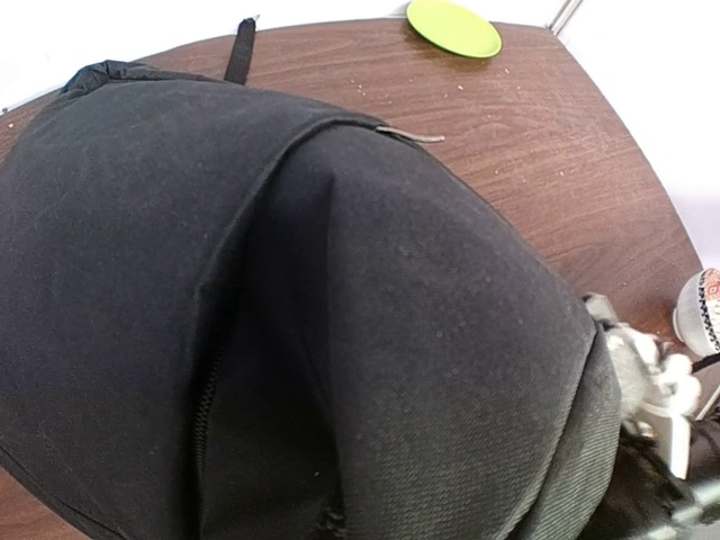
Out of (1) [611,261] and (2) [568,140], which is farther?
(2) [568,140]

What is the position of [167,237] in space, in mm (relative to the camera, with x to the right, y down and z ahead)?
(-72, -15, 121)

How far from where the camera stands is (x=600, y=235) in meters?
0.416

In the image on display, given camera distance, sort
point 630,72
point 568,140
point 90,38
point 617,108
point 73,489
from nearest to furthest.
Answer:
point 73,489
point 90,38
point 568,140
point 630,72
point 617,108

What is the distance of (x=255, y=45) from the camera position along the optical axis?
1.322 ft

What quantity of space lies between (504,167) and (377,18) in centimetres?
29.7

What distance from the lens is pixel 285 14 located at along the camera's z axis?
1.399 feet

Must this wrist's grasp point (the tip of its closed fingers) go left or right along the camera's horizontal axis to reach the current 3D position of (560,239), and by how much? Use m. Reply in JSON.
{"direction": "right", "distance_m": 0.219}

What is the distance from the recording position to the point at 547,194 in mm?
415

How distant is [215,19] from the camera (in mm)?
390

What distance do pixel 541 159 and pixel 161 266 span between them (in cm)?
45.6

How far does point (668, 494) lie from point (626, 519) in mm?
24

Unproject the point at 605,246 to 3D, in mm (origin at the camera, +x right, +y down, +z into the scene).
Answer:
(297, -43, 412)

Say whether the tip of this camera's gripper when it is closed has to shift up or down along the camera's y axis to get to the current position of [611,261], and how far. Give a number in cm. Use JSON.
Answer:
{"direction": "up", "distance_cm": 7.8}

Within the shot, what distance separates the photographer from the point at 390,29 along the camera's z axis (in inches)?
18.16

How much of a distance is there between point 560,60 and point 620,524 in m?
0.706

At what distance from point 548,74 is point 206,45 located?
0.518 m

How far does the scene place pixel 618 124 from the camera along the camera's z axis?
519mm

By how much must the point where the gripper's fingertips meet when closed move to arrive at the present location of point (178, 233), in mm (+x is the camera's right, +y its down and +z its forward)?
(-68, -70, 28)

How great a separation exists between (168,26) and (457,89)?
390mm

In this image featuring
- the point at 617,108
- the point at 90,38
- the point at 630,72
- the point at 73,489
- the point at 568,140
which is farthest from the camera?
the point at 617,108

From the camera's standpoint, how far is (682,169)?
50.1cm

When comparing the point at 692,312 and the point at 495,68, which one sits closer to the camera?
the point at 692,312

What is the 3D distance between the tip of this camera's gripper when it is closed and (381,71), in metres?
0.458

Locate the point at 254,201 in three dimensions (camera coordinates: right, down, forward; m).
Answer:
(-0.038, -0.026, 0.120)

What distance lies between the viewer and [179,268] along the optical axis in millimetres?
117

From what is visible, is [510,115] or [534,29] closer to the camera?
[510,115]
